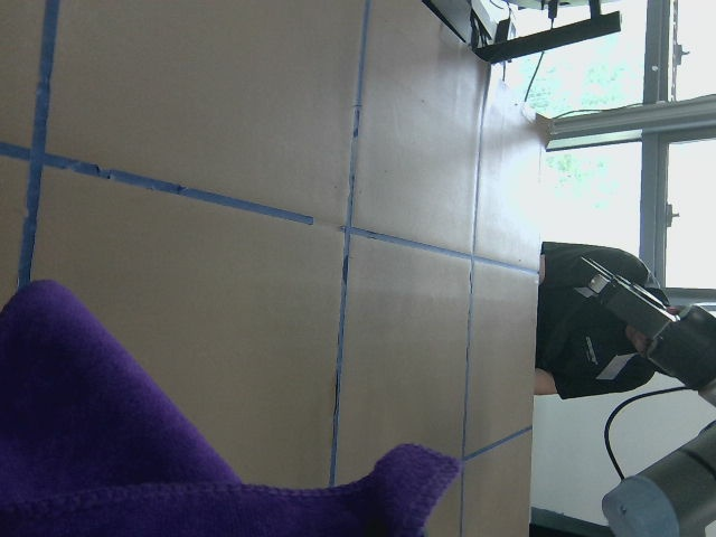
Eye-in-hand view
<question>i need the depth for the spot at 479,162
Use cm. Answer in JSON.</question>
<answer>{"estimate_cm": 105.7}</answer>
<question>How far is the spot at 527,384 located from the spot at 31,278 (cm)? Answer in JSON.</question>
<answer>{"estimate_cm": 116.2}</answer>
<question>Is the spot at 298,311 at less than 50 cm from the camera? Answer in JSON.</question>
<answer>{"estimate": false}</answer>
